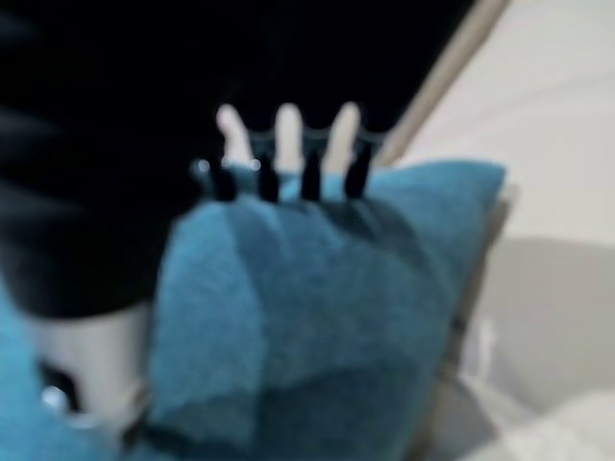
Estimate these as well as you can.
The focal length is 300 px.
Tell me whether point (585, 288) is closer to the camera than point (45, 134). (yes/no)
No
Tell me whether point (271, 247) is closer to the camera than point (35, 380). (yes/no)
No
Could you work out the distance between point (163, 313) and point (185, 231) (cm)? Don't use digits.
Three centimetres
Quick check: how far is point (45, 134) from point (201, 302) (cm)? Don't use digits.
Six centimetres
How far does the camera sit from point (185, 231) (cm)? Don't use digits.
Eleven centimetres
Report the point-to-point distance between point (271, 247) and point (585, 288). Report lengths in cm. Don't use digits.
Thirteen centimetres
depth from camera for point (163, 313)
Report lengths in cm. Don't use digits.
Nine centimetres
